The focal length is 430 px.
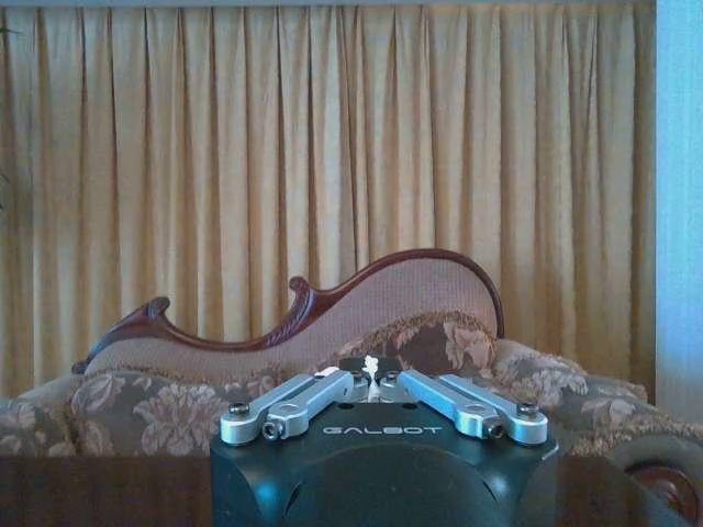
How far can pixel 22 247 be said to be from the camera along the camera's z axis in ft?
7.245

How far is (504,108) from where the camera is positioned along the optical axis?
7.280 feet

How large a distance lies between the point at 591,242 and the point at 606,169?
390 millimetres

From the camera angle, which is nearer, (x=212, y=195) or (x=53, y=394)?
(x=53, y=394)

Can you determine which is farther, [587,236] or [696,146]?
[587,236]

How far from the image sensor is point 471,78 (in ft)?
7.292

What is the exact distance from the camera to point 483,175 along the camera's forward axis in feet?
7.281

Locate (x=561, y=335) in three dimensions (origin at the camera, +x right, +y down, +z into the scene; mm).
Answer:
(1102, 355, 2182)

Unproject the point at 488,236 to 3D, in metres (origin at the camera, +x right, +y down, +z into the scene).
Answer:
(0.733, -0.154, 2.217)

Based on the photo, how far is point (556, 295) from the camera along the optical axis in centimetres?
220.6

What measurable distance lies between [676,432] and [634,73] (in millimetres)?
2101

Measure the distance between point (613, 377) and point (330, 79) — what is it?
2100 mm

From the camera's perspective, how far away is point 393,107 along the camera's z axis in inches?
87.83

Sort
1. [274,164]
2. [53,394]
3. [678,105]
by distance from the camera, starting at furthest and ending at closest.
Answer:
1. [274,164]
2. [678,105]
3. [53,394]

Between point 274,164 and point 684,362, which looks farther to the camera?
point 274,164

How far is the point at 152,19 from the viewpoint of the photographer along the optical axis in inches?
86.07

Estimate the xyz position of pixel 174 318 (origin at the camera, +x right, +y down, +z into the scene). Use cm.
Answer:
(-88.7, 27.2, 220.0)

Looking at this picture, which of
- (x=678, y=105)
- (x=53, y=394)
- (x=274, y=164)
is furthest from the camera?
(x=274, y=164)

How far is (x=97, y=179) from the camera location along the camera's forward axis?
7.239ft

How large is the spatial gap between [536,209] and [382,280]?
1.069 m

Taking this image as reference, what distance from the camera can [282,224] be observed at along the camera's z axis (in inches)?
87.11

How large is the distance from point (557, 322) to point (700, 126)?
104.1 cm

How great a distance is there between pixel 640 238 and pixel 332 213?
5.263ft
